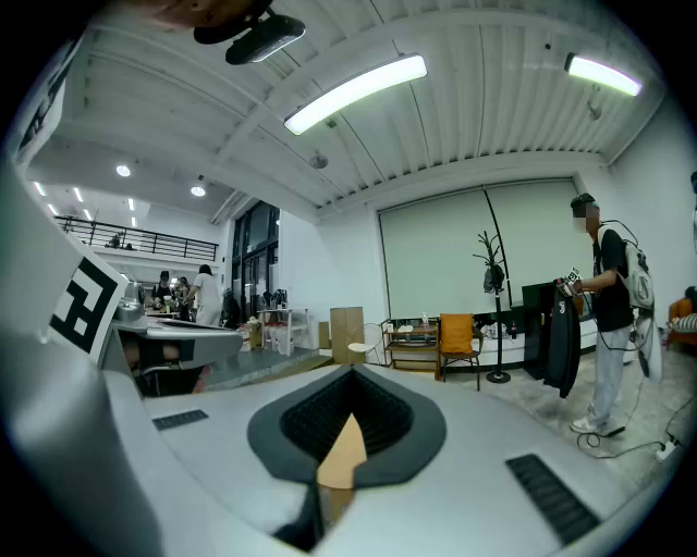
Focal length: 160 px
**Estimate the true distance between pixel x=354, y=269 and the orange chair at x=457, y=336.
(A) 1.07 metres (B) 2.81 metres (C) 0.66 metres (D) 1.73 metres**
(D) 1.73 metres

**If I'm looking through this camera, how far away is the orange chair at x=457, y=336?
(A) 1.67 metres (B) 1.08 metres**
(A) 1.67 metres

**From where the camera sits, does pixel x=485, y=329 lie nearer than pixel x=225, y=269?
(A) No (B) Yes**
(B) Yes

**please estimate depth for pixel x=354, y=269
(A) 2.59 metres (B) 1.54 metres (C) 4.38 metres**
(A) 2.59 metres

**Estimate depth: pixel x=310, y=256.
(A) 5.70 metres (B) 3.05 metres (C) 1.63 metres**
(B) 3.05 metres

